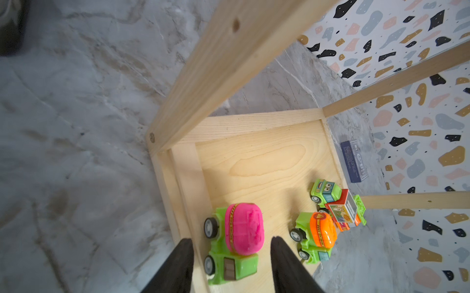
Q: I'm wondering whether the toy truck at (234, 228) is less wide than 7.7 centimetres.
A. Yes
B. No
A: A.
Q: How far away does the toy truck at (234, 228) sit from the point where this was shot?
A. 15.7 centimetres
B. 10.3 centimetres
A: B.
